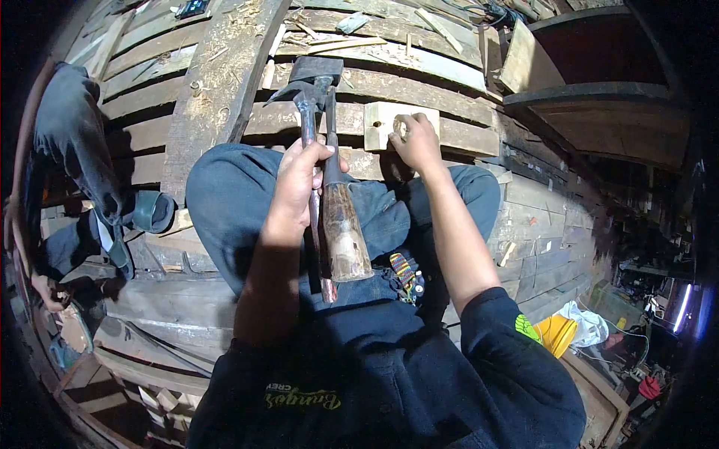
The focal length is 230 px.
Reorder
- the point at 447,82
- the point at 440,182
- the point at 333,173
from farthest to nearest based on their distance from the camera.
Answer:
the point at 447,82, the point at 440,182, the point at 333,173

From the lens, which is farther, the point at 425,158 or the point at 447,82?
the point at 447,82

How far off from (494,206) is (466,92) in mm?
336

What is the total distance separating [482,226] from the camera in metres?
0.428

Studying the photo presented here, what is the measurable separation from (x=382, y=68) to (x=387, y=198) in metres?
0.312

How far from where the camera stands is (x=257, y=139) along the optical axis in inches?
20.10

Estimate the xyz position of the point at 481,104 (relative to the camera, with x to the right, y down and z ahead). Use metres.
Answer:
(0.358, -0.360, 0.519)

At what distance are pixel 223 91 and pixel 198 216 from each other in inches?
9.01

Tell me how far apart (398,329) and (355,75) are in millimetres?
513

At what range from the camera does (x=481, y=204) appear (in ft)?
1.345

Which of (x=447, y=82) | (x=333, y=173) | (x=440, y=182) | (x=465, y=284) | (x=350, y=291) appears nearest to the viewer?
(x=333, y=173)

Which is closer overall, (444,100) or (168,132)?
(168,132)

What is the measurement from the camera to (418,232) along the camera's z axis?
45.4 centimetres

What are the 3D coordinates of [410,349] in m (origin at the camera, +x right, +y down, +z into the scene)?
(0.072, 0.160, 0.274)

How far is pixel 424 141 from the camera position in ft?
1.236

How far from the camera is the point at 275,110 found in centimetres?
41.5

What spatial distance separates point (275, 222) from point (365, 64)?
420 mm

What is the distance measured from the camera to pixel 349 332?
30.9 cm

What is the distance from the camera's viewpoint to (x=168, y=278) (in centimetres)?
50.9

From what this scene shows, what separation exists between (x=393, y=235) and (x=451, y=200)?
157mm

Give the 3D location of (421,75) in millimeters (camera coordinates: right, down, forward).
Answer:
(160, -377, 456)

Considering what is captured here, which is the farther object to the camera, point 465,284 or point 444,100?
point 444,100

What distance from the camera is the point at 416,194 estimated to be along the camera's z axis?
0.459 meters
